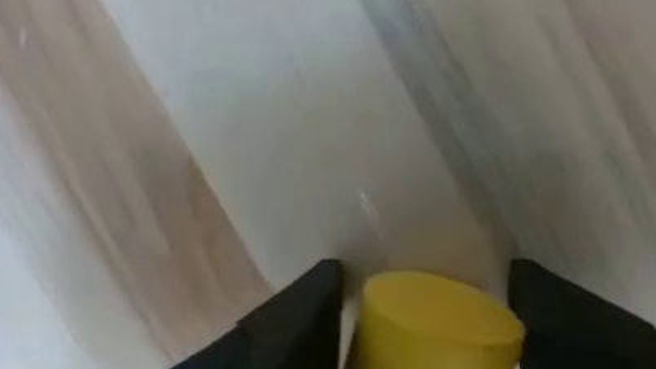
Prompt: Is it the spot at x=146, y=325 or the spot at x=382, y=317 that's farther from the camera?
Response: The spot at x=146, y=325 is further.

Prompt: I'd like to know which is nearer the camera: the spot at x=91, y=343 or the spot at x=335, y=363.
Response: The spot at x=335, y=363 is nearer the lens.

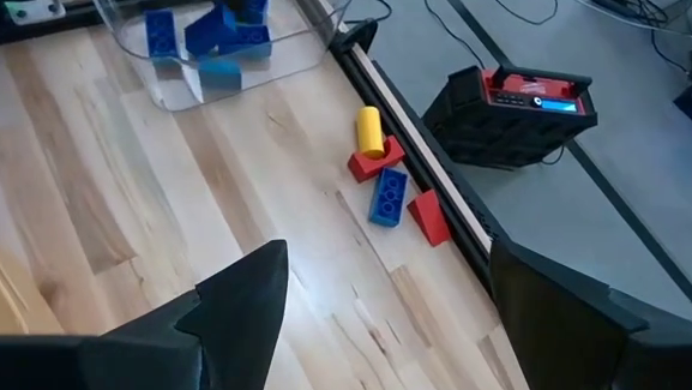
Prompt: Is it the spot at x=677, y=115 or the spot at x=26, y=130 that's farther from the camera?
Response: The spot at x=677, y=115 is further.

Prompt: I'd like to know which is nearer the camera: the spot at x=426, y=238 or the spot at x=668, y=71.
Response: The spot at x=426, y=238 is nearer the lens.

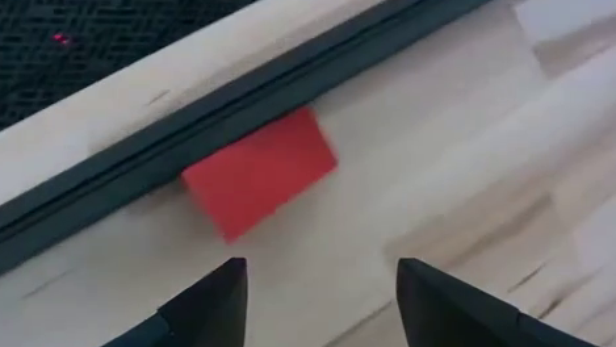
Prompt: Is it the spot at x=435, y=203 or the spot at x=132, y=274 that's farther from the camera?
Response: The spot at x=435, y=203 is further.

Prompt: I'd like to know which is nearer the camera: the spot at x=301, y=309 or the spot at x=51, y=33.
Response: The spot at x=301, y=309 is nearer the lens.

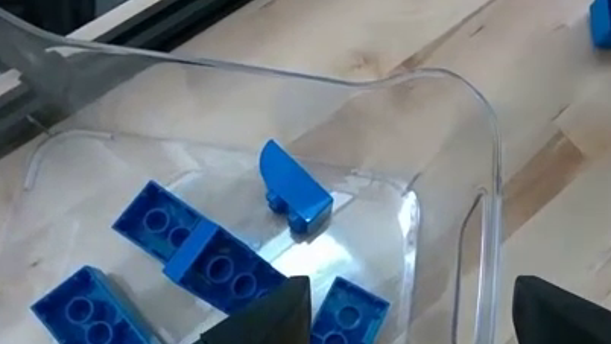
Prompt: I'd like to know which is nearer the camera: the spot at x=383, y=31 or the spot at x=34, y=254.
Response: The spot at x=34, y=254 is nearer the lens.

